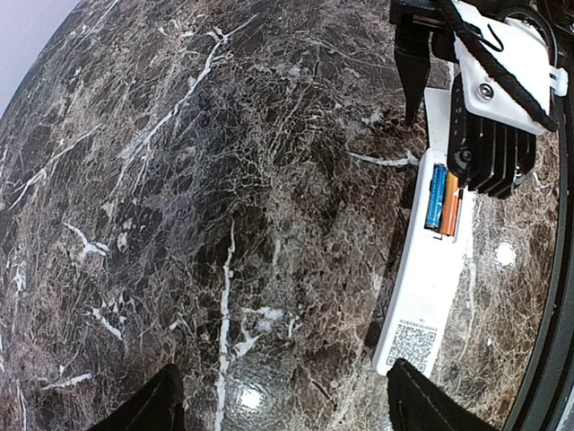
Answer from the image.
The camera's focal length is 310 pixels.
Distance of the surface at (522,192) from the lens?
About 184 mm

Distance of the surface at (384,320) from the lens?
About 183 mm

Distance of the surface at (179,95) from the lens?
About 258 mm

